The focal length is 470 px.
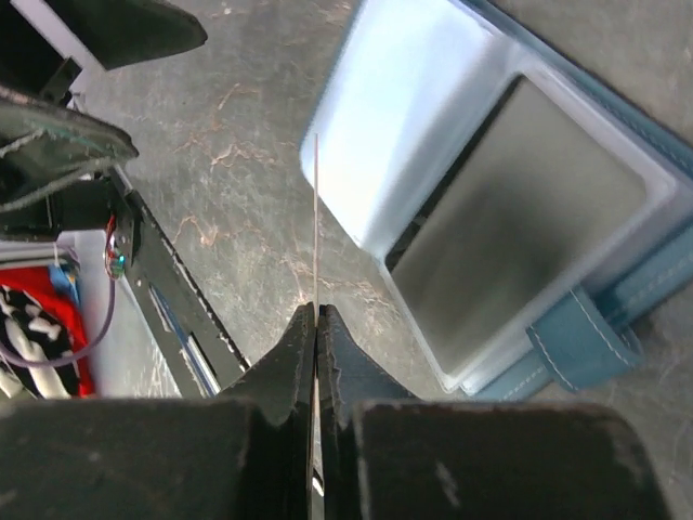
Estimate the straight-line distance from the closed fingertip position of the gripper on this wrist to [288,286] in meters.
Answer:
0.13

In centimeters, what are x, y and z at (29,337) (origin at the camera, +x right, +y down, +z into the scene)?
(-58.3, 14.3, 82.5)

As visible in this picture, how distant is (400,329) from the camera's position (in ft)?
0.67

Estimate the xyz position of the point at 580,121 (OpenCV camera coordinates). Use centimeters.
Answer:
(6.1, -3.6, 12.4)

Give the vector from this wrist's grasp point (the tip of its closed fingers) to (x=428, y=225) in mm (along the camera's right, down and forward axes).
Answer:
(38, -29, 19)

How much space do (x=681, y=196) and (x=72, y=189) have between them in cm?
57.2

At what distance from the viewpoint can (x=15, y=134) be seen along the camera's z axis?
0.594ft

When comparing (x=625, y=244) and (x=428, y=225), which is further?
(x=428, y=225)

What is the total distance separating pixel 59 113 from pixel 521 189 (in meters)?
0.17

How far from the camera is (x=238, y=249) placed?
1.047 feet

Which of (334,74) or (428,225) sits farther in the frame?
(334,74)

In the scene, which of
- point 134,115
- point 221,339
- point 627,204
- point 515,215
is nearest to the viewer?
point 627,204

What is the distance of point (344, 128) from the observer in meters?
0.20

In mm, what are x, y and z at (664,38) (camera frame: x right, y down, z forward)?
(79, -55, 120)

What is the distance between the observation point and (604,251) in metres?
0.12

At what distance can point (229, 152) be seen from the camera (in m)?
0.32

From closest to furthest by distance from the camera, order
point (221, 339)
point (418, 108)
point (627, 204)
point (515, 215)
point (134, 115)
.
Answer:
point (627, 204)
point (515, 215)
point (418, 108)
point (221, 339)
point (134, 115)

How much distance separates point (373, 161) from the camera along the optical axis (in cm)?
18.6

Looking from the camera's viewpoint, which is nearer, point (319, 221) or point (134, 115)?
point (319, 221)

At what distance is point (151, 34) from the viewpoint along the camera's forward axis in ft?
0.74

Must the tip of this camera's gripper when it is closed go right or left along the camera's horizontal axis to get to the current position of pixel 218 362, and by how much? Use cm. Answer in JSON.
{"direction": "left", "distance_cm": 9.2}

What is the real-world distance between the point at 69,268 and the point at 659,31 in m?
0.95

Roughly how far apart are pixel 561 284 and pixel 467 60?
75mm

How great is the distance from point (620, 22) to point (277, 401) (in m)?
0.13

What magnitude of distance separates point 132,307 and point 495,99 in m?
0.52

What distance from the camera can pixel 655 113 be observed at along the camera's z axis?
12.3 centimetres

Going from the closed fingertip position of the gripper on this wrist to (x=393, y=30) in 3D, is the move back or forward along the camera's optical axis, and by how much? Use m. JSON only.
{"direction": "forward", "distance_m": 0.021}
